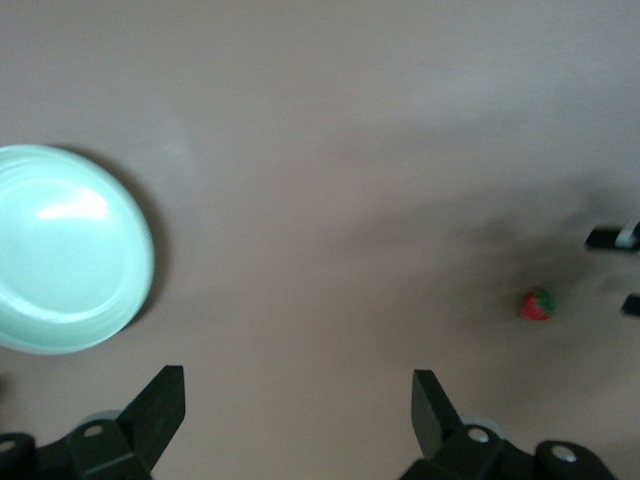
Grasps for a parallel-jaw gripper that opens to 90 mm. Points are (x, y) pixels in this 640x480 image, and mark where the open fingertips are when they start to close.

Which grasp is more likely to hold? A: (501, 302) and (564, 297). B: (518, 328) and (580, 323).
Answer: A

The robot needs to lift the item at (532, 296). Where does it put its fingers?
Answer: [[516, 323], [548, 281]]

